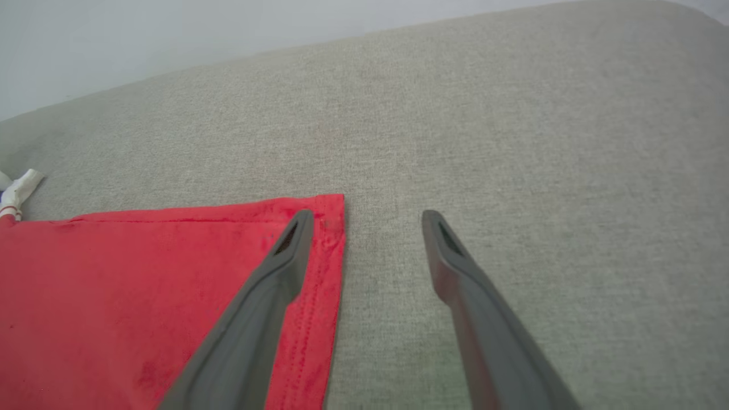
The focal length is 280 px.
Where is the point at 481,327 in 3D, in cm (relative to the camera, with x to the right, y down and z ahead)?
(2.8, 3.0, 6.7)

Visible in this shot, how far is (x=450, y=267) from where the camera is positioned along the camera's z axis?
82 mm

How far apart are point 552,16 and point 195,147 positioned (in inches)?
13.40

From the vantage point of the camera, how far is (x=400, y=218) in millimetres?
159

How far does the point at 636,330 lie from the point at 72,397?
28.0cm

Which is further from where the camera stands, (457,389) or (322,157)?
(322,157)

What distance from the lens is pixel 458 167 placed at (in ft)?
0.561

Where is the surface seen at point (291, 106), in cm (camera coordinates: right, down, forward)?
(-6.1, -8.1, 23.6)

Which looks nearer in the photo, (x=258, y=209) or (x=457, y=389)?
(x=457, y=389)

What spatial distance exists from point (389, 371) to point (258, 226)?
10.7cm

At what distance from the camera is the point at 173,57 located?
487 millimetres

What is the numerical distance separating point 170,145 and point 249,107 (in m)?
0.075

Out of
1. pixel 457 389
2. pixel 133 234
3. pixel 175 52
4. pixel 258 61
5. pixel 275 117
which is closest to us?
pixel 457 389

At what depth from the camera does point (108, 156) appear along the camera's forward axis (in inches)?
9.78

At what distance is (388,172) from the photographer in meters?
0.178

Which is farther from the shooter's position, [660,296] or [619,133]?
[619,133]

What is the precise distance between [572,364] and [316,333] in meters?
0.113

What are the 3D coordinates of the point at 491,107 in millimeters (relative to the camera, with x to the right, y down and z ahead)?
(89, -66, 194)

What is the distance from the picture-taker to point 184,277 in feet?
0.531

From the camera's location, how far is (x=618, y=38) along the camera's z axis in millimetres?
220

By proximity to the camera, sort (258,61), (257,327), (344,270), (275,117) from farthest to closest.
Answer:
(258,61) → (275,117) → (344,270) → (257,327)

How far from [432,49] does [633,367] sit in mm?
254

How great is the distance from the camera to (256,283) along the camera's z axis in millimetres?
75
